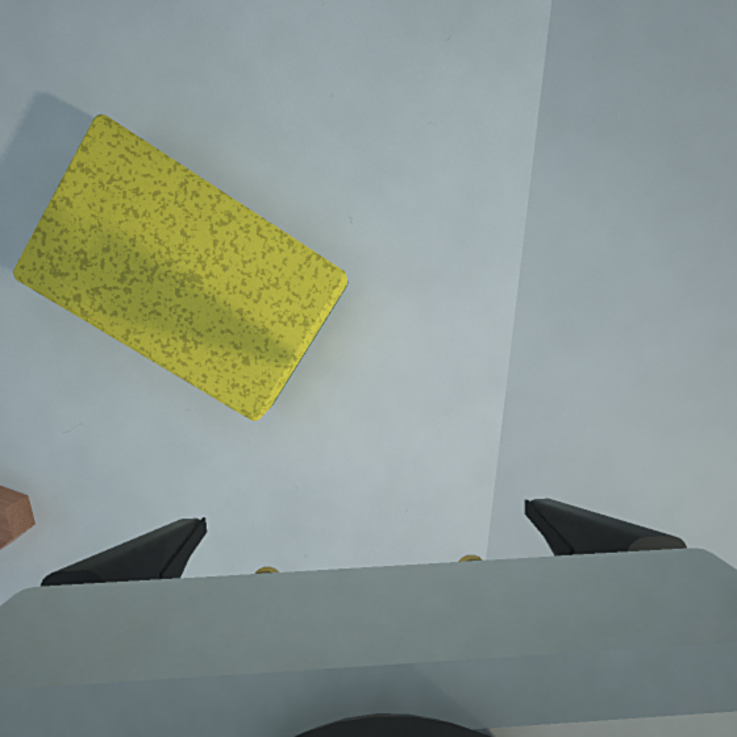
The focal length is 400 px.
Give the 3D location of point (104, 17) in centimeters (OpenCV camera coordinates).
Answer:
(-11.1, -14.7, 17.0)

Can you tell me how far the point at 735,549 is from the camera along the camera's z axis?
0.210 m

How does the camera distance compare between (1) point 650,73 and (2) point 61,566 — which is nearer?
(1) point 650,73

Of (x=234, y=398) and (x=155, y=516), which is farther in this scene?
(x=155, y=516)

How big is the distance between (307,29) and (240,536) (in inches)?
9.14

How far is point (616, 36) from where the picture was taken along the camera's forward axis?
0.177 m

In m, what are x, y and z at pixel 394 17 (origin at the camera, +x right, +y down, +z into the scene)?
(0.011, -0.150, 0.173)

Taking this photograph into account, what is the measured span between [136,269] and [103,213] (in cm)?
2.3

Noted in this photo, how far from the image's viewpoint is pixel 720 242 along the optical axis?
19.0cm

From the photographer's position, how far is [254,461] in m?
0.196

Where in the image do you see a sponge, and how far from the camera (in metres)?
(179, 270), 0.159 metres

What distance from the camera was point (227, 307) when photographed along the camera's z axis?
0.530 feet

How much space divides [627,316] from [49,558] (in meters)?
0.304

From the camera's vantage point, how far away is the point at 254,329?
16.3 centimetres

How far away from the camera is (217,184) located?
0.179 metres

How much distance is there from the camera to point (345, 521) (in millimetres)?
201

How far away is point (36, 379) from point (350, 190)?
169mm
